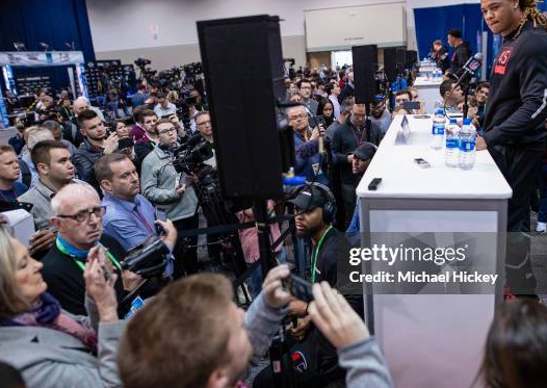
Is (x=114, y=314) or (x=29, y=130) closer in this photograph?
(x=114, y=314)

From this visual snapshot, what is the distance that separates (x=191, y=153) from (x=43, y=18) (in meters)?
17.7

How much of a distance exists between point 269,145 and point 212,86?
25 centimetres

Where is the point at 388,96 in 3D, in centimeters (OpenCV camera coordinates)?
(151, -129, 572)

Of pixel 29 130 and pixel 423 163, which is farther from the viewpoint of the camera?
pixel 29 130

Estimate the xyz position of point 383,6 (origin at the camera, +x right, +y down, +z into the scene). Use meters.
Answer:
(3.79, -6.47, 14.96)

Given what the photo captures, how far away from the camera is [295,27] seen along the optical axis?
16.1m

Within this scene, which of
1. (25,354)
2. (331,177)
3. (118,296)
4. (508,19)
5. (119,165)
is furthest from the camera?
(331,177)

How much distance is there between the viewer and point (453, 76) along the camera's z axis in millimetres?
4071

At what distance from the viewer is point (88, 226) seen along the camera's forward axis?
1.84 meters

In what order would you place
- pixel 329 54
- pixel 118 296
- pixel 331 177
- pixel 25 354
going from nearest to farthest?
1. pixel 25 354
2. pixel 118 296
3. pixel 331 177
4. pixel 329 54

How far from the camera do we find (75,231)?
182cm

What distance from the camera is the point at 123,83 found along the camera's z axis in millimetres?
12460

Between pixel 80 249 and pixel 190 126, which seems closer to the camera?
pixel 80 249

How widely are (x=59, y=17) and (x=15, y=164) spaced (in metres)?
17.2

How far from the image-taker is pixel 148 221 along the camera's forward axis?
107 inches

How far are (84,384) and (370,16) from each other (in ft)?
52.5

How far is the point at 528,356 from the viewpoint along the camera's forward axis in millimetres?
791

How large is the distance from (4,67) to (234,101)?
13.7 m

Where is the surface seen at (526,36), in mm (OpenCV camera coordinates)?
(1196, -742, 2038)

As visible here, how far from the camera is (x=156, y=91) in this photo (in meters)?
7.46

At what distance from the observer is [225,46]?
1288 mm

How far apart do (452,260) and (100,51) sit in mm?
19562
